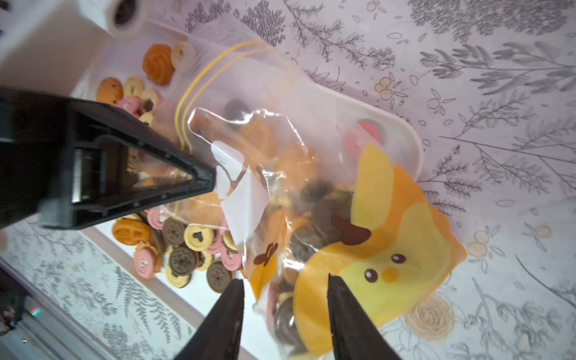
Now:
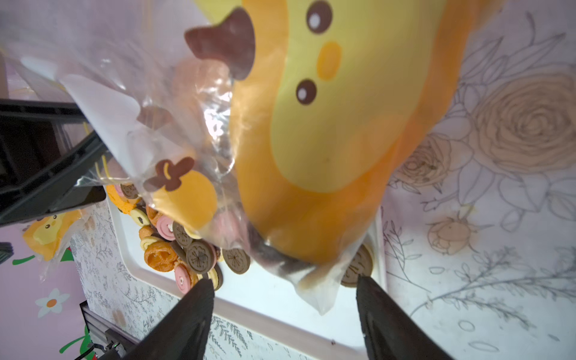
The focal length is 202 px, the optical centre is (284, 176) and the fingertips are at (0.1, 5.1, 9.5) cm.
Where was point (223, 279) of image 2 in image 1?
[190, 282]
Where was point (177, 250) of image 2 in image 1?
[157, 238]
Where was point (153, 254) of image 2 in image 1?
[126, 229]
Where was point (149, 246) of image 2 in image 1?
[125, 219]
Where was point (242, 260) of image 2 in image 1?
[224, 284]
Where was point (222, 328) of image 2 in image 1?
[160, 314]
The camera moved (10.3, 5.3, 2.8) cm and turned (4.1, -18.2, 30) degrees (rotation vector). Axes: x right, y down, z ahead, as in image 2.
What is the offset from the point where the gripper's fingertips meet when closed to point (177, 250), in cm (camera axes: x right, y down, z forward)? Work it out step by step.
Same point in image 1: (157, 238)
Lens distortion: small
With the camera's turn undone = (157, 238) rotated by (-4.1, 18.2, -30) degrees = (274, 282)
Disparity in x = 274 − 177 = 97 px
Pixels from centre = 274 − 284 = -10 px
Depth = (focal length × move right − pixels from centre × move ahead) / disparity = (202 × 10.3 − (-10) × 2.8) / 97 = (2080.6 − (-28)) / 97 = 2108.6 / 97 = 21.7 cm
Right of the camera ≈ -11.5 cm
Down from the camera ≈ 7.4 cm
Offset = (right, down, depth) − fingertips = (-11.5, 7.4, 21.7) − (0.1, 5.1, 9.5) = (-11.6, 2.3, 12.2) cm
If I closed now, would that point be between the fingertips? no
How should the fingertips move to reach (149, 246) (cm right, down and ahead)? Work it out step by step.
Same point in image 1: (125, 219)
Lens distortion: small
With the camera's turn undone = (125, 219) rotated by (-4.1, 18.2, -30) degrees = (244, 276)
Disparity in x = 244 − 149 = 95 px
Pixels from centre = 244 − 284 = -40 px
Depth = (focal length × move right − pixels from centre × move ahead) / disparity = (202 × 10.3 − (-40) × 2.8) / 95 = (2080.6 − (-112)) / 95 = 2192.6 / 95 = 23.1 cm
Right of the camera ≈ -15.5 cm
Down from the camera ≈ 7.5 cm
Offset = (right, down, depth) − fingertips = (-15.5, 7.5, 23.1) − (0.1, 5.1, 9.5) = (-15.6, 2.4, 13.6) cm
If I closed now, would that point be between the fingertips? no
